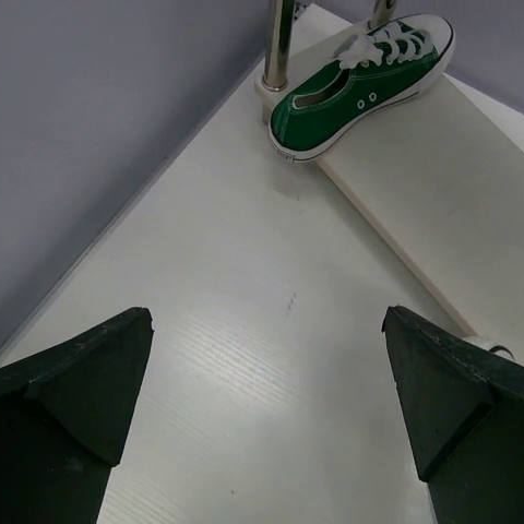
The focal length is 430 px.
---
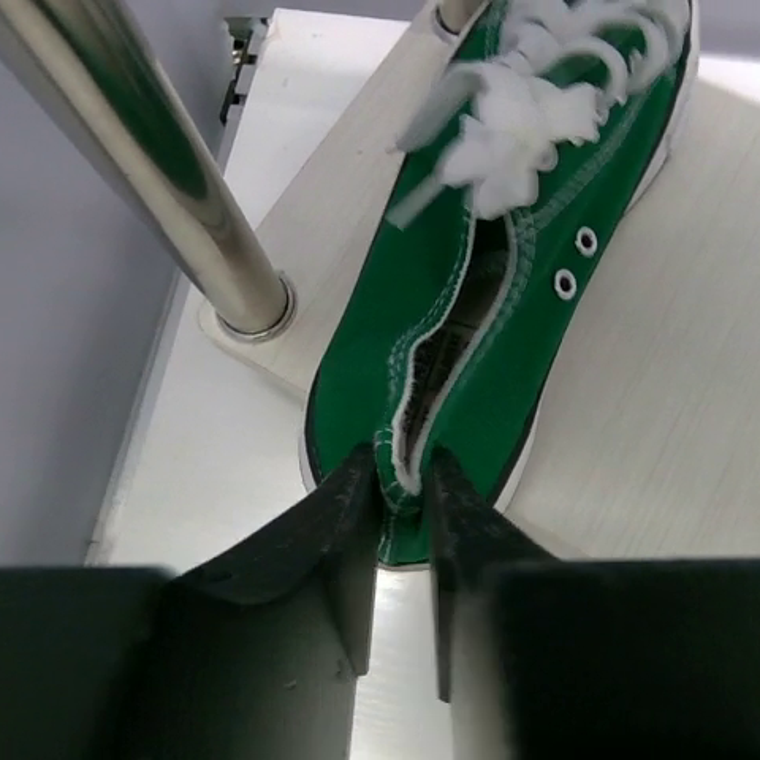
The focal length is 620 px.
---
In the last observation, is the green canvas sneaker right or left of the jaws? Right
